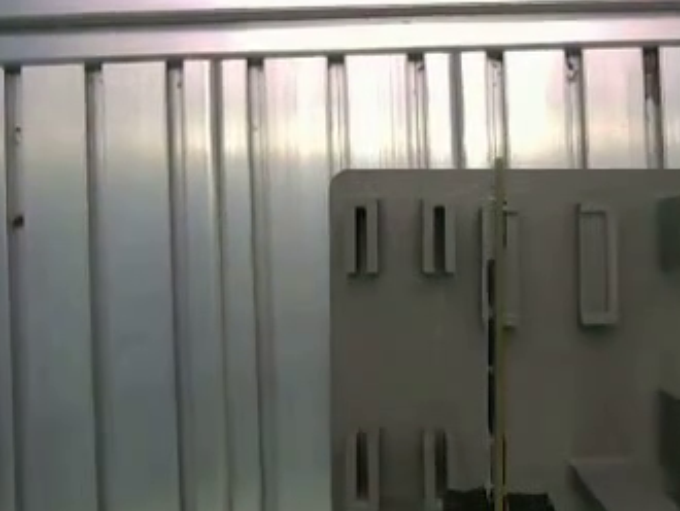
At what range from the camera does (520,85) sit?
1.306 ft

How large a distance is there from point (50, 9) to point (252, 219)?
0.468 ft

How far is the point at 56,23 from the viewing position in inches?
16.42

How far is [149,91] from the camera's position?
0.41 m

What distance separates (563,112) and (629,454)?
171 mm

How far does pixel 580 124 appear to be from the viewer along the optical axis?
39.9cm

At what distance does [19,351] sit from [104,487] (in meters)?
0.08

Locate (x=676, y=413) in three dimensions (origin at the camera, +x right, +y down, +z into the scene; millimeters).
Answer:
(156, 74, 367)

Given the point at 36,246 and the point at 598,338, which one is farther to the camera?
the point at 36,246

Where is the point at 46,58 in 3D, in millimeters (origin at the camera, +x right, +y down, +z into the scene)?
(-143, -97, 417)

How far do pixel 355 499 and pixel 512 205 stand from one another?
155 mm

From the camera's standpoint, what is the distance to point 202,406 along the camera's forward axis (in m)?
0.41

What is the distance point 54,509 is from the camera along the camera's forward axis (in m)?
0.42

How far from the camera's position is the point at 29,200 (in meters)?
0.42

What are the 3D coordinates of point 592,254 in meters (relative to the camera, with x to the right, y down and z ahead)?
(0.121, 0.000, 0.381)

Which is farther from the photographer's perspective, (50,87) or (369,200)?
(50,87)

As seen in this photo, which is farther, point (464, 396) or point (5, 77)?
point (5, 77)

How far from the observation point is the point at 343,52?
406 mm

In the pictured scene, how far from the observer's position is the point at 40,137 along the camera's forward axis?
42.0cm

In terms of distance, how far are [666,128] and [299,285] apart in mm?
199
